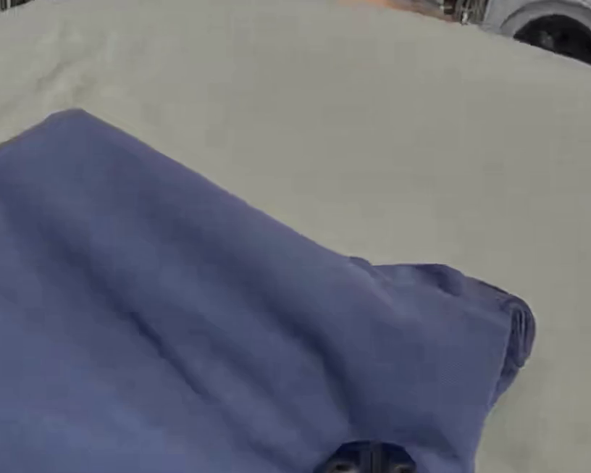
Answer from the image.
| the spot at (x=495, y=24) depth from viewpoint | 120 centimeters. |
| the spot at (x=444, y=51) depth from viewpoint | 52 centimeters. |
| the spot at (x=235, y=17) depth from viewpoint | 57 centimeters. |
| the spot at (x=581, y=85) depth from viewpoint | 54 centimeters. |
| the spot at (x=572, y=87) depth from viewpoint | 51 centimeters. |
